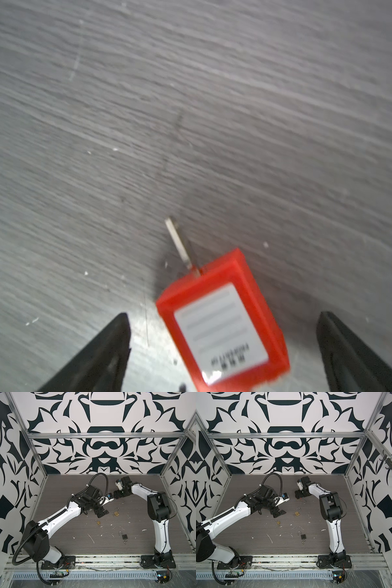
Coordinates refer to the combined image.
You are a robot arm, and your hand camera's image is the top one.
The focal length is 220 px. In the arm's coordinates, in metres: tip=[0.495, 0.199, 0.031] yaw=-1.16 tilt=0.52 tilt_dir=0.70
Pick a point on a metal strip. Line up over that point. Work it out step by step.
Metal strip: pixel (178, 242)
Spot straight below the gripper: (223, 323)
Offset right in the picture ~ -0.024 m
Offset up in the picture ~ 0.030 m
Picture right, in the arm's axes = (cos(yaw), sin(yaw)) = (cos(-1.16), sin(-1.16)) = (0.399, -0.917)
Picture up, in the arm's axes = (-sin(yaw), cos(yaw)) = (0.917, 0.399)
Move = offset right * picture right + offset up * picture up = -0.024 * (0.399, -0.917) + 0.030 * (0.917, 0.399) = (0.018, 0.034) m
Goal = tip + move = (0.495, 0.199) + (0.018, 0.034) = (0.513, 0.233) m
Distance to move = sqrt(0.018**2 + 0.034**2) = 0.038 m
Lined up already (within 0.02 m)? 0.038 >= 0.02, so no
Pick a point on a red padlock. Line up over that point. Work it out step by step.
Red padlock: pixel (218, 305)
Spot straight below the gripper: (223, 323)
Offset right in the picture ~ -0.001 m
Offset up in the picture ~ 0.011 m
Picture right, in the arm's axes = (cos(yaw), sin(yaw)) = (cos(-1.16), sin(-1.16)) = (0.399, -0.917)
Picture up, in the arm's axes = (-sin(yaw), cos(yaw)) = (0.917, 0.399)
Move = offset right * picture right + offset up * picture up = -0.001 * (0.399, -0.917) + 0.011 * (0.917, 0.399) = (0.010, 0.005) m
Goal = tip + move = (0.495, 0.199) + (0.010, 0.005) = (0.505, 0.204) m
Distance to move = sqrt(0.010**2 + 0.005**2) = 0.011 m
Lined up already (within 0.02 m)? 0.011 < 0.02, so yes
